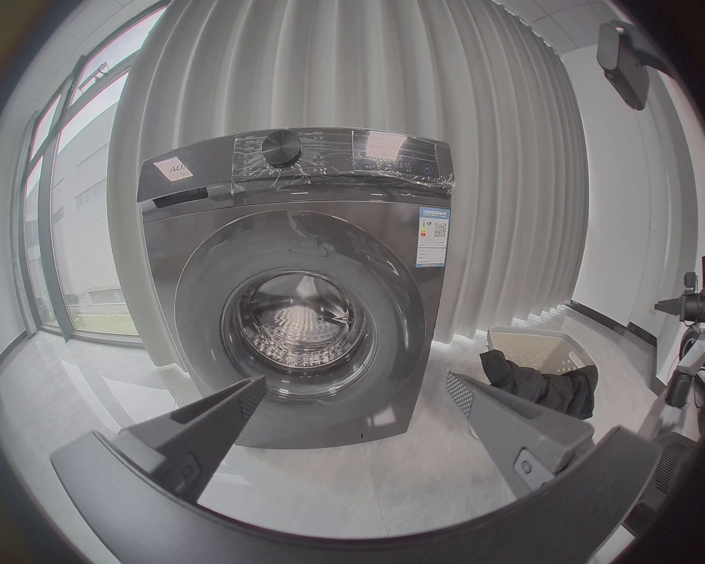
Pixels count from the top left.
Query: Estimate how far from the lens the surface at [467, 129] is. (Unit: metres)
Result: 0.647 m
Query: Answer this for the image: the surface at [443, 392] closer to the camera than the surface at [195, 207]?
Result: no
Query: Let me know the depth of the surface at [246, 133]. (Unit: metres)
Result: 0.230 m
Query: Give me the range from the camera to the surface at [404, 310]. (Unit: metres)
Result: 0.326 m
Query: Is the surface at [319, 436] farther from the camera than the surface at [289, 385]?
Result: yes
